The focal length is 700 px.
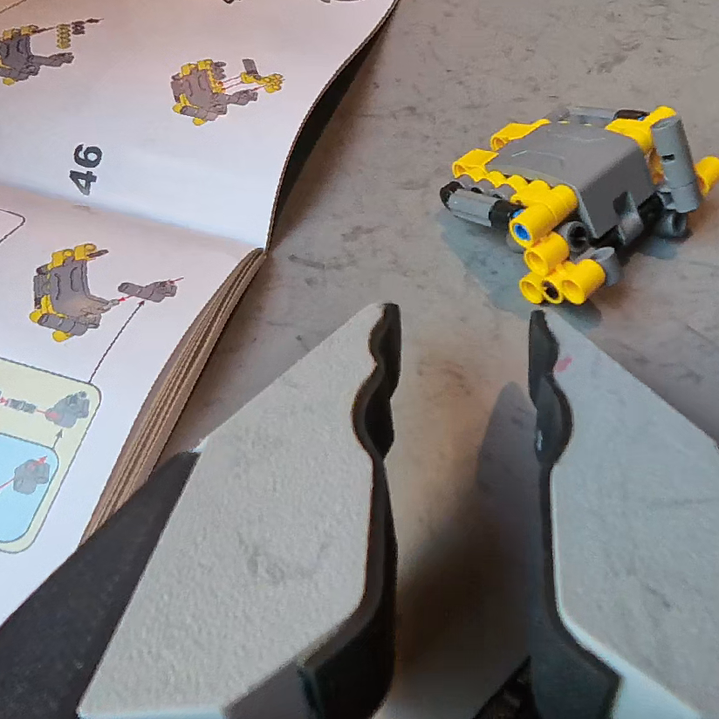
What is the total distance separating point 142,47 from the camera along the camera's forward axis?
0.722 ft

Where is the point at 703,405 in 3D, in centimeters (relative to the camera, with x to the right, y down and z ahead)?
(8.4, 1.1, 15.8)

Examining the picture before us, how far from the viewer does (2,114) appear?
20.6cm

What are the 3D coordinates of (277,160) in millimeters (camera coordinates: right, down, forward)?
(-19, -52, 190)

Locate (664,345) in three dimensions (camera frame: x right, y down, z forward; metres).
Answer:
(0.079, -0.004, 0.168)

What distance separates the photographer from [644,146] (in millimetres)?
172

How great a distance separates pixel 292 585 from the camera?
7.7 cm

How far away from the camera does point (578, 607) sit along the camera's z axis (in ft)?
0.229

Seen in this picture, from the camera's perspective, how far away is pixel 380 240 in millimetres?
192

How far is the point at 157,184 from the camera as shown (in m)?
0.195

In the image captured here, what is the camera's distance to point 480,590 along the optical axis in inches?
5.47

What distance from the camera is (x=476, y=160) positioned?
19.3 centimetres
